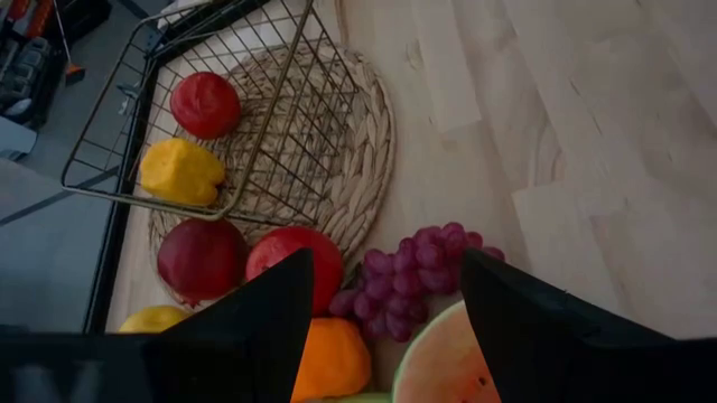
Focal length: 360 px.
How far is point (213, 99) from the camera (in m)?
0.436
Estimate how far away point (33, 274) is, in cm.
228.4
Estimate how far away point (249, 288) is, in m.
0.077
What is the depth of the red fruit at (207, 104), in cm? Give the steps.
Real size ≈ 7.7 cm
Edge pixels: (184, 128), (229, 83)
Size in pixels = √((229 − 184)² + (128 − 83)²) = 64 px
Depth = focal length × real size / size in pixels = 360 × 7.7 / 64 = 43.3 cm
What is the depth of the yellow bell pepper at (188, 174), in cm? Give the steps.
Real size ≈ 8.4 cm
Edge pixels: (143, 157), (215, 185)
Size in pixels = √((215 − 143)² + (185 − 157)²) = 77 px
Depth = focal length × real size / size in pixels = 360 × 8.4 / 77 = 39.3 cm
